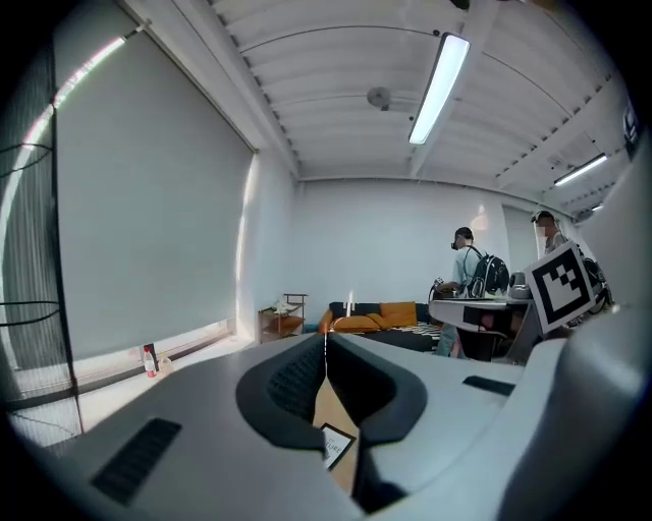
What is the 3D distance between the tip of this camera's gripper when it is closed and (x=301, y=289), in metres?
2.811

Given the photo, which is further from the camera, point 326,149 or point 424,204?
point 424,204

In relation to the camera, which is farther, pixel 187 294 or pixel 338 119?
pixel 338 119

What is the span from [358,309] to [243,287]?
1.861 metres

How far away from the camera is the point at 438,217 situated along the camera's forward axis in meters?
2.595

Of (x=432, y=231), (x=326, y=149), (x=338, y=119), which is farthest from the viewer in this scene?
(x=432, y=231)

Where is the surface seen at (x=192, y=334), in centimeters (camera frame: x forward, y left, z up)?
(116.1, 134.7, -75.9)

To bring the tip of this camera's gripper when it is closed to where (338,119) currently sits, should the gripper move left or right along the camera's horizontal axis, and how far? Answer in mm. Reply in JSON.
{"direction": "right", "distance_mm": 154}

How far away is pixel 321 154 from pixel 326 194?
77.8cm

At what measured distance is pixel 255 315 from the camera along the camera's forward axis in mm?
1649

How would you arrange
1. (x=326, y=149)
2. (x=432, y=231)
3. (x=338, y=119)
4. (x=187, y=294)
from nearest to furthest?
(x=187, y=294) < (x=338, y=119) < (x=326, y=149) < (x=432, y=231)

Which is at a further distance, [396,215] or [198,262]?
[396,215]

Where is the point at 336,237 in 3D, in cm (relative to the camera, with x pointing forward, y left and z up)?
(282.6, -18.7, 39.3)

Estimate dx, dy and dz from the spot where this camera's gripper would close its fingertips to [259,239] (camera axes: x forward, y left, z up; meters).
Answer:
(1.634, 0.809, 0.282)

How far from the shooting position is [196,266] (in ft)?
3.653

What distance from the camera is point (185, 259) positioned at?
1010mm

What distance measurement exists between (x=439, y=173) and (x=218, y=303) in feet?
13.662

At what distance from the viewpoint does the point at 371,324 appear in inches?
80.59

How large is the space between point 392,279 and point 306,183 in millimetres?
2537

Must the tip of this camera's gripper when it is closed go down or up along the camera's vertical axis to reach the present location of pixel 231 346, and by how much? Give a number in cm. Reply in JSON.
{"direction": "down", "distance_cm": 88.3}

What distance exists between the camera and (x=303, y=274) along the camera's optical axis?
2846 millimetres

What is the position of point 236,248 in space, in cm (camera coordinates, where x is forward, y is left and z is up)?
(166.8, 105.7, 11.8)

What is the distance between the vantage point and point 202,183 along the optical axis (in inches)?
42.87

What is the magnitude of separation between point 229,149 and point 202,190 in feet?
2.115

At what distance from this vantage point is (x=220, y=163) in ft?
4.108

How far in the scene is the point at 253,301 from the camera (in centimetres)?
163.4

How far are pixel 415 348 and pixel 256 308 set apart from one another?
2133 millimetres
